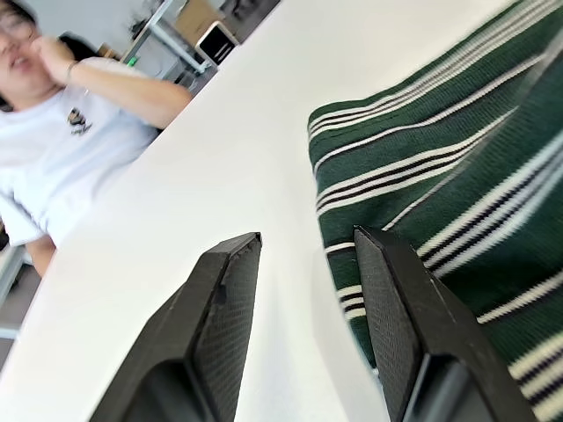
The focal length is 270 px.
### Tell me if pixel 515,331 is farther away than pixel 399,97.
no

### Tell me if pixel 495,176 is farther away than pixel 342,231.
no

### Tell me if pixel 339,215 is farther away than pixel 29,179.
no

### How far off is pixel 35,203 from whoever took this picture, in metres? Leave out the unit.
0.658

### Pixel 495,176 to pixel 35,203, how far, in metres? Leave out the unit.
0.910

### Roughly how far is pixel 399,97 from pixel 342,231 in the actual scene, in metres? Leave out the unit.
0.076

